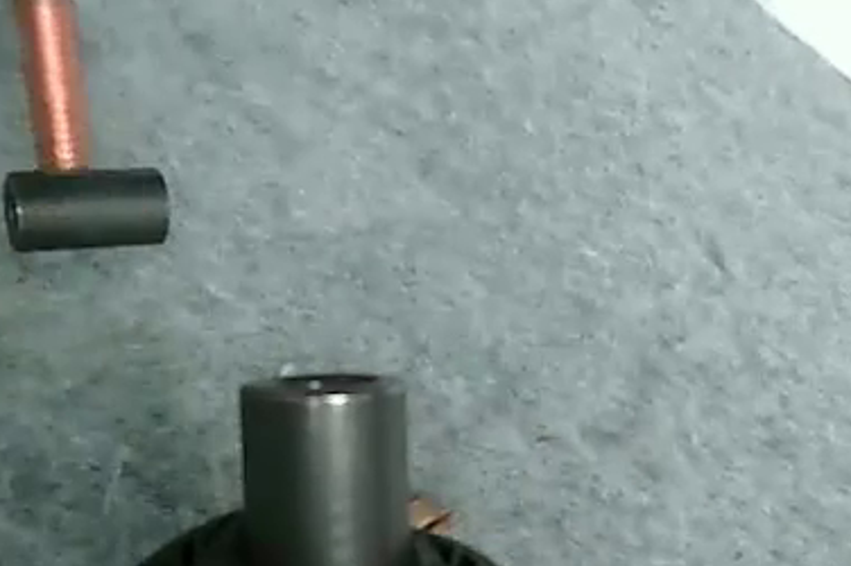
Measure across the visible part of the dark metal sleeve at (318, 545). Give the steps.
Actual size ≈ 1.9 cm
Edge pixels: (245, 548), (410, 542)
Size in the image = √((410 - 245)² + (548 - 542)²) = 165 px
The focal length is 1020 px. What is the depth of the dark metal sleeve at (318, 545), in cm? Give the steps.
Depth = focal length · actual size / size in the image = 1020 · 1.9 / 165 = 11.7 cm
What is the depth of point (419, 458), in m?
0.227
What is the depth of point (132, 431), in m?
0.206
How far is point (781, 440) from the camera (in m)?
0.273
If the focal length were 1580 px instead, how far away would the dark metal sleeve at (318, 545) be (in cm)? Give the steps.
Depth = focal length · actual size / size in the image = 1580 · 1.9 / 165 = 18.2 cm
